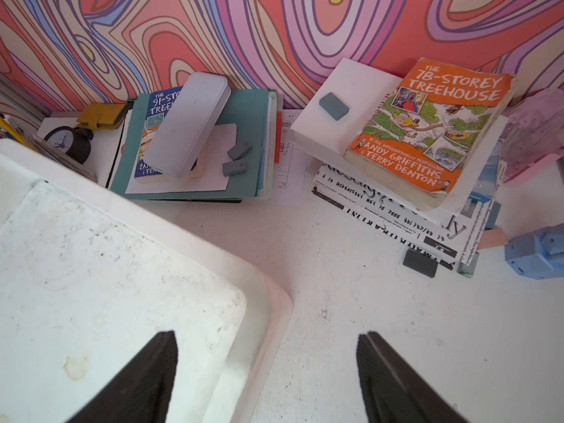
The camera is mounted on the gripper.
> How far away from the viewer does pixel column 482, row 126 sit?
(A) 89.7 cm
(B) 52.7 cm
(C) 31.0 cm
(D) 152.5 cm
C
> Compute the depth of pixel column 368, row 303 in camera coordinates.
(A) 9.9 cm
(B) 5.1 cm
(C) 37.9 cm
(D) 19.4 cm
C
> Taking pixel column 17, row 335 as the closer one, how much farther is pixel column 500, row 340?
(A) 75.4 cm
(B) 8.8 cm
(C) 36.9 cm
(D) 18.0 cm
D
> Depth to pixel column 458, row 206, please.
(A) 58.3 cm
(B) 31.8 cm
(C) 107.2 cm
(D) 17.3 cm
B
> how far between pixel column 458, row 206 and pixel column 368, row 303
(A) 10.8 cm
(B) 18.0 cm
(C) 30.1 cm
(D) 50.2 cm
B
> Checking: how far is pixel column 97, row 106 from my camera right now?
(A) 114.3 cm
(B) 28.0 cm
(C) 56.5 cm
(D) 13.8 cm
C
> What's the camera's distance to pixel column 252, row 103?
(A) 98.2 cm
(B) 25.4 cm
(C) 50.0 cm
C
